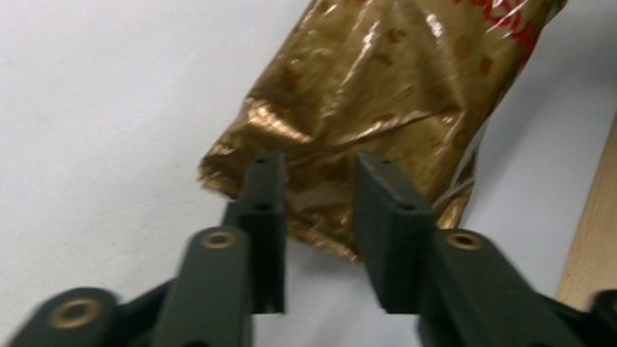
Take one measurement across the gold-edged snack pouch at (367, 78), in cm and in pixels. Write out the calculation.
True size ≈ 7.1 cm
Edges: (288, 40), (481, 134)
Size in pixels = √((481 - 288)² + (134 - 40)²) = 215 px
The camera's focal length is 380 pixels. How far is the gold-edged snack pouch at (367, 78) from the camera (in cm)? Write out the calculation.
Distance = focal length × true size / size in pixels = 380 × 7.1 / 215 = 12.5 cm
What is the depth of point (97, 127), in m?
0.17
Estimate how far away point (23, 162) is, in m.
0.16
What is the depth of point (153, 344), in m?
0.05
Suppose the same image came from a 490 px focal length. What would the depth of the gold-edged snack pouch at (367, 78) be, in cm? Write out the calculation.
Distance = focal length × true size / size in pixels = 490 × 7.1 / 215 = 16.2 cm
